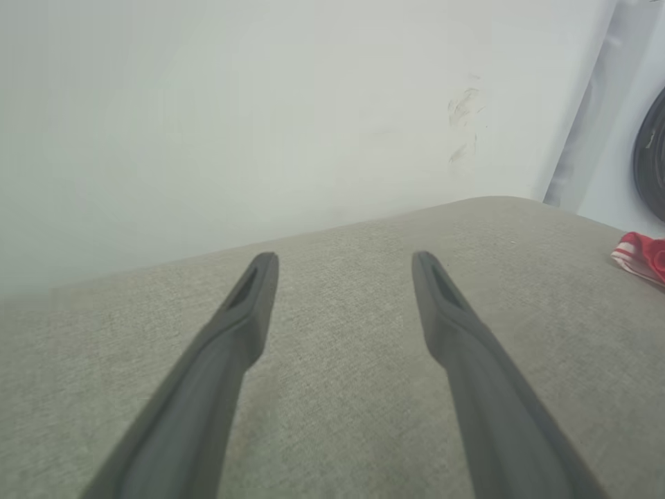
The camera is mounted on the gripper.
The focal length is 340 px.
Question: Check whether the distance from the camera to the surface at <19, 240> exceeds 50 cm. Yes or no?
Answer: No

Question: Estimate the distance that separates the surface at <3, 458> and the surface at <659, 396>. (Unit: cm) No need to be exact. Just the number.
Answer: 30

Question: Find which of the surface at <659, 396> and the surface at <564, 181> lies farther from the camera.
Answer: surface at <564, 181>

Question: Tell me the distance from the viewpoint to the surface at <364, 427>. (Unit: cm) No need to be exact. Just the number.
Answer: 15

